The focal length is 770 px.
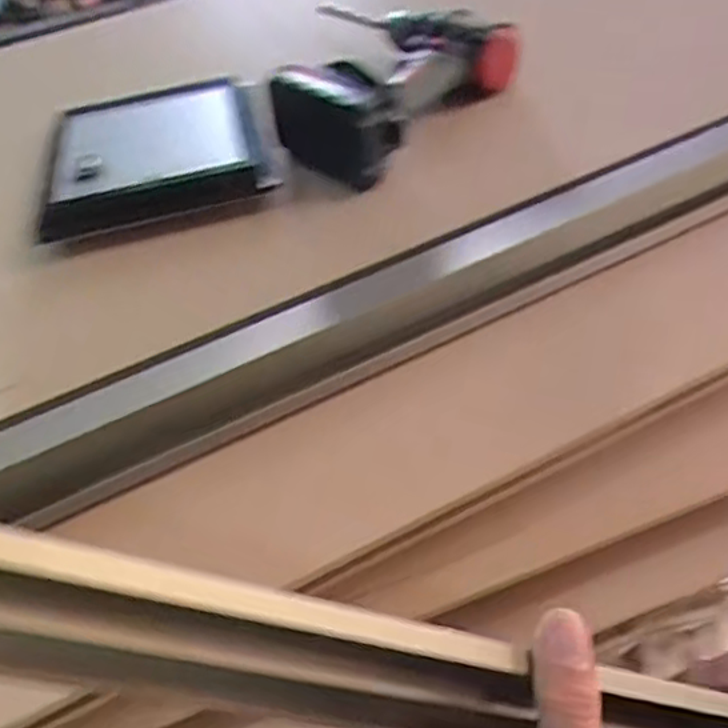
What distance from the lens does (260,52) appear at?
849 mm

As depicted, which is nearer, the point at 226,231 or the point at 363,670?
the point at 363,670

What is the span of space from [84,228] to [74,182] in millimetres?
43

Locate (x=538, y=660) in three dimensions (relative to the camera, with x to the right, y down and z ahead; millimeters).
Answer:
(68, 116, 299)

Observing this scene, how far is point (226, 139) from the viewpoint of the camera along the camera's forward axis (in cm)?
64.4

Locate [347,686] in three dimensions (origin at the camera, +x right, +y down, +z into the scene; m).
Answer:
(-0.006, 0.121, 0.289)

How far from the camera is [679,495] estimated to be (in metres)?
0.478

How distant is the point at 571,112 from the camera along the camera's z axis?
640mm

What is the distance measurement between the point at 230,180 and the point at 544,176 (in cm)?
31.9

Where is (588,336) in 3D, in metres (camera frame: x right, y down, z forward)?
(0.162, -0.020, 0.550)

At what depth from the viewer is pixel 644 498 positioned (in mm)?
476

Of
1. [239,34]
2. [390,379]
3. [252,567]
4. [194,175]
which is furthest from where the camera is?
[239,34]

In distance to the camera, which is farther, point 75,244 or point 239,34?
point 239,34

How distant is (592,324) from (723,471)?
13.2 centimetres

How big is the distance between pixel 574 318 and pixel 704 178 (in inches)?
5.53

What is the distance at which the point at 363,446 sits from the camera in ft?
1.535

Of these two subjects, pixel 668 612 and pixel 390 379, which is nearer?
pixel 390 379

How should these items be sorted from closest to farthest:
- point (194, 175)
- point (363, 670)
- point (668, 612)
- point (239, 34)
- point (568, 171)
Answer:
point (363, 670)
point (668, 612)
point (194, 175)
point (568, 171)
point (239, 34)

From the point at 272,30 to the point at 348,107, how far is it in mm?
285

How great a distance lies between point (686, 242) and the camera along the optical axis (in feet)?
1.763

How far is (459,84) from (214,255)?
0.275 meters

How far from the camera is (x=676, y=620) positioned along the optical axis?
0.554 meters

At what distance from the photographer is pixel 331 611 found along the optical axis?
10.63 inches
